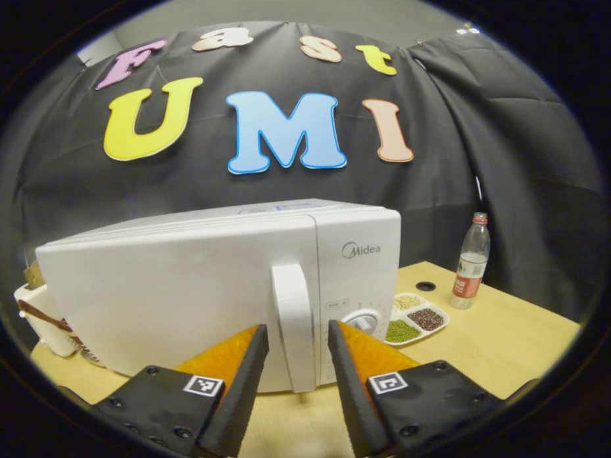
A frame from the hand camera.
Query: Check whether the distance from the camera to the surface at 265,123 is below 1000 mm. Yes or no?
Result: Yes
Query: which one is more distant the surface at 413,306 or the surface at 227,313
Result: surface at 413,306
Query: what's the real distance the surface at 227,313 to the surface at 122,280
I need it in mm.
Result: 101
